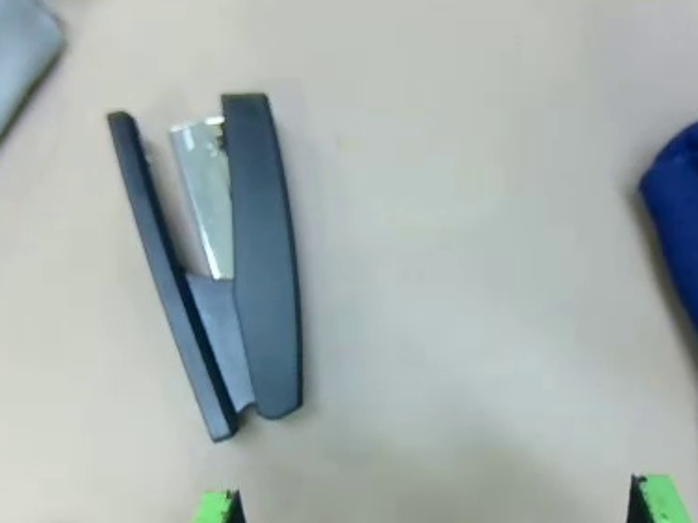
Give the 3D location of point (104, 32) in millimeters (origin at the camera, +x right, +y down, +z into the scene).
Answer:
(-104, -99, 266)

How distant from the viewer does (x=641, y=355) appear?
0.824 feet

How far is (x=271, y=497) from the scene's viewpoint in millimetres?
234

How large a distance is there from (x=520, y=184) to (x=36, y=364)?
201mm

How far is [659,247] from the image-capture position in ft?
0.855

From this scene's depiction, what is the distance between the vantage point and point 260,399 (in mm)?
212

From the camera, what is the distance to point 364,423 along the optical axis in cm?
24.1

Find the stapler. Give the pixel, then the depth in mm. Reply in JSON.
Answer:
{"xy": [219, 277], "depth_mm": 223}

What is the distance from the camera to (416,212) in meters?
0.257

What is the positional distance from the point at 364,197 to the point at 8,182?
145mm

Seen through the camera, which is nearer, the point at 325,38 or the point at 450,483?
the point at 450,483

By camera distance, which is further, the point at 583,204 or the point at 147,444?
the point at 583,204

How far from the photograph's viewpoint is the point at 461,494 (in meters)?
0.237

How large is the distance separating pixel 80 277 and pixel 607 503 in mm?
223

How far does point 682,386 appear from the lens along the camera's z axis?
0.250m

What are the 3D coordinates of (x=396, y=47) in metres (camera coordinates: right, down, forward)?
(0.019, -0.089, 0.270)

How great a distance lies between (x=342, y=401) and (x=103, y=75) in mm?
164
